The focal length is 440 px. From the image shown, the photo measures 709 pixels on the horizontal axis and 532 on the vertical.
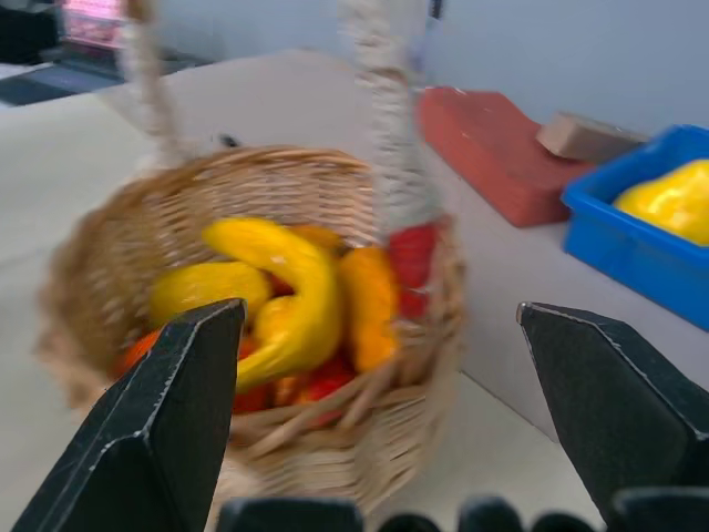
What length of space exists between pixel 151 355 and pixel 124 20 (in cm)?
18.7

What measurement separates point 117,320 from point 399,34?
199 mm

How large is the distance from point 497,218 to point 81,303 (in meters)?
0.334

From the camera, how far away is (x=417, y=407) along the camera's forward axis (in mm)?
160

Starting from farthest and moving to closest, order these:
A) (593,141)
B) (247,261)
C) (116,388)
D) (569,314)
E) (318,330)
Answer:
1. (593,141)
2. (247,261)
3. (318,330)
4. (569,314)
5. (116,388)

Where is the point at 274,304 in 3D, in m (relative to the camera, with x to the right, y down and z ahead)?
(-0.043, 0.022, 0.250)

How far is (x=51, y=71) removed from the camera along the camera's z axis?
0.853 m

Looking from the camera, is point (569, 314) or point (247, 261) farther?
point (247, 261)

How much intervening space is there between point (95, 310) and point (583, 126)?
0.426 m

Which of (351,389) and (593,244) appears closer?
(351,389)

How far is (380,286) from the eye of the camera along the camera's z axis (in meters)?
0.232

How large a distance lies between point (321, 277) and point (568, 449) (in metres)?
0.150

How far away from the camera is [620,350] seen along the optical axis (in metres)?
0.069

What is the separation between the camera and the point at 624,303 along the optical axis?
321 mm

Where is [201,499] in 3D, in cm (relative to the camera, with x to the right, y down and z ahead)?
(-2.4, 3.8, 7.0)

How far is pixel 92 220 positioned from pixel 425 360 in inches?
7.12

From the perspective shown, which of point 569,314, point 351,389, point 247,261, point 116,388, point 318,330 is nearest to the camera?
point 116,388

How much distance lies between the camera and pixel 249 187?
0.282 meters

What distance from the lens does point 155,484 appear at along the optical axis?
0.059 m

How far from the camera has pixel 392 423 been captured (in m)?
0.155

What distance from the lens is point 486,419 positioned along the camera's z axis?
247 mm

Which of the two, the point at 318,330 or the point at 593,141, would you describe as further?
the point at 593,141

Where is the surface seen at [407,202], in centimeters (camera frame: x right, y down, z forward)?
(1.5, -1.7, 11.7)
